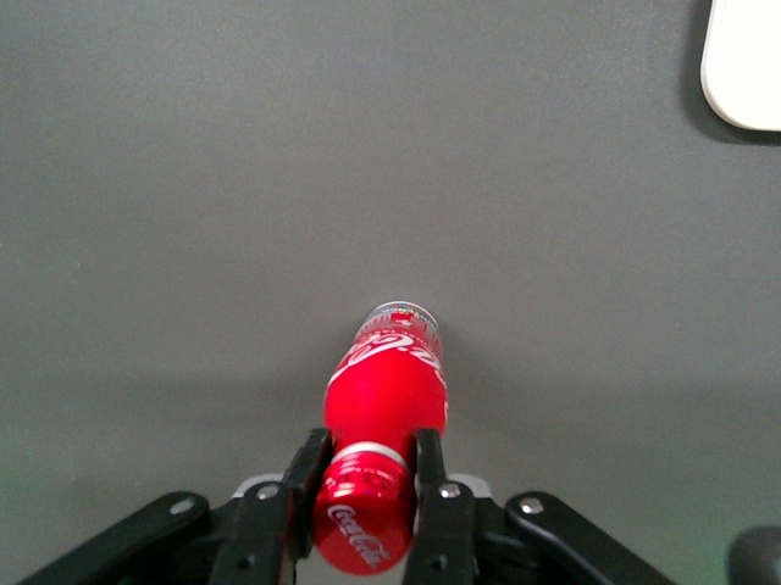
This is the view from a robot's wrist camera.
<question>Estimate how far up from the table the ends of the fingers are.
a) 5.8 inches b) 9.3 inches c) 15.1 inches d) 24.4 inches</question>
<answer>a) 5.8 inches</answer>
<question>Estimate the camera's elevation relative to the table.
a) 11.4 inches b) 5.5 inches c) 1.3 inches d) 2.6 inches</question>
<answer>a) 11.4 inches</answer>
